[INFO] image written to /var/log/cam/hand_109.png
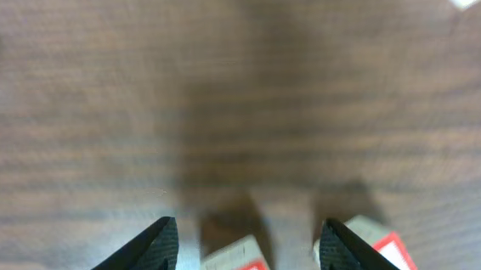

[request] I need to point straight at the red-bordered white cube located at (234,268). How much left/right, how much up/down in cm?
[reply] left: 0.4 centimeters / down: 2.5 centimeters
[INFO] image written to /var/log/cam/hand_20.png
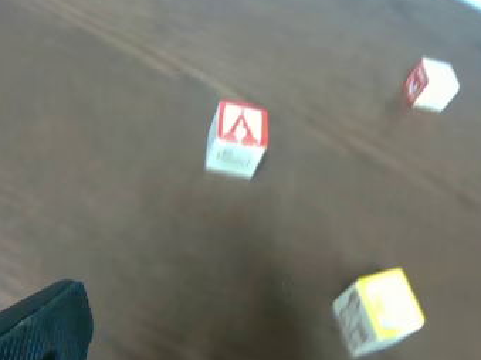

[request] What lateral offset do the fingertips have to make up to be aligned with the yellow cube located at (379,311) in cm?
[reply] right: 4.0 centimeters
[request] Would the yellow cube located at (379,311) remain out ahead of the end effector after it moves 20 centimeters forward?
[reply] no
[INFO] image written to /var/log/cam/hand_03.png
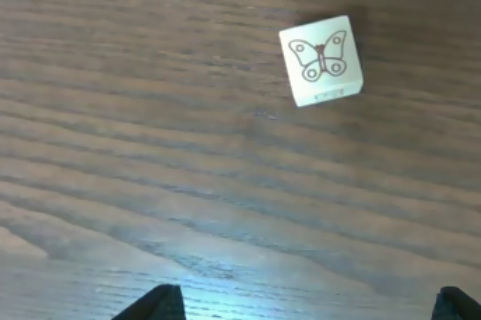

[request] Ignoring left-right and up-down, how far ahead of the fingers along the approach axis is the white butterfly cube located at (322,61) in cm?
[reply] 11.7 centimeters
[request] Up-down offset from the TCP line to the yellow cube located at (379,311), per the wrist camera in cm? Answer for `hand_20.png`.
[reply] down: 10.0 centimeters
